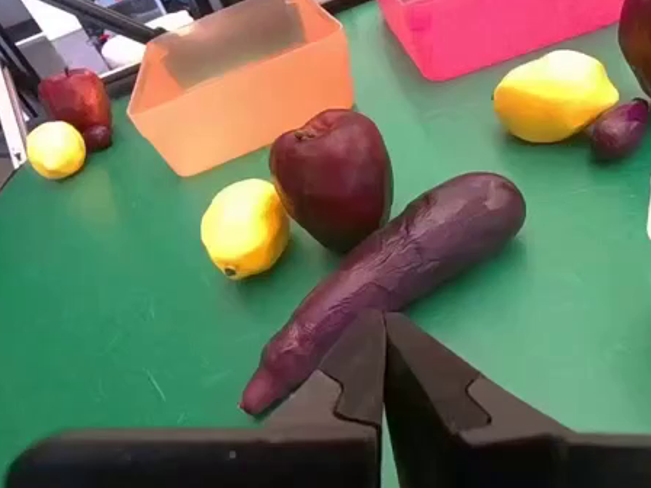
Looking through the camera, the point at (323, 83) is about 15.0 in away.
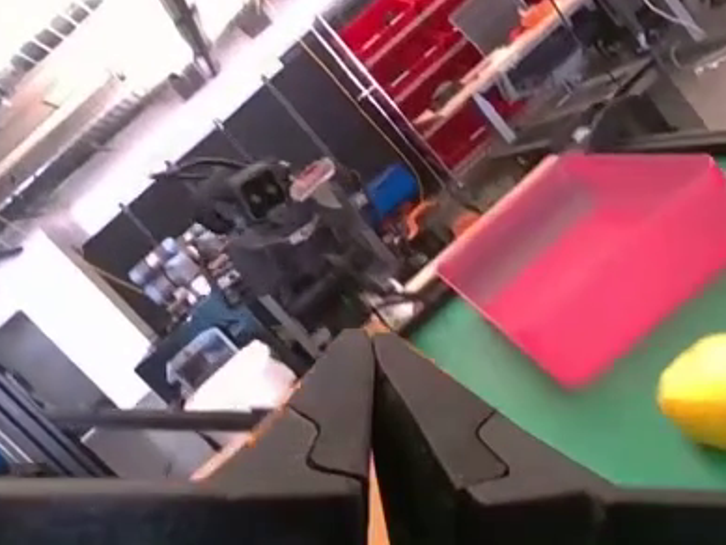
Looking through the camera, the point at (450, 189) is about 169.7 in away.
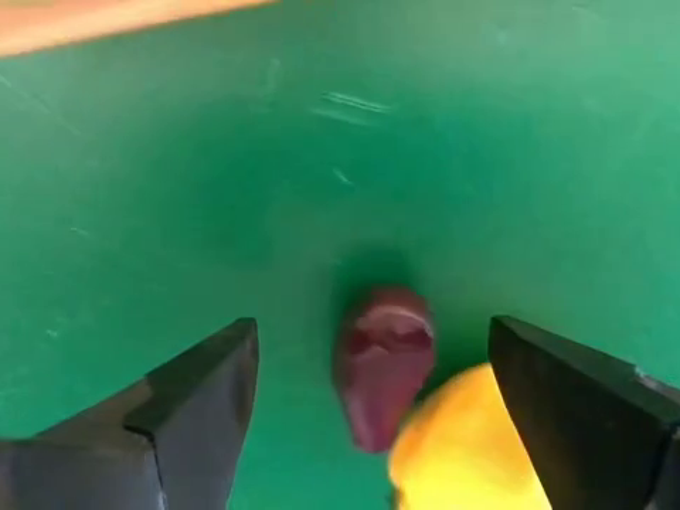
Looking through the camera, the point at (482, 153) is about 4.5 in away.
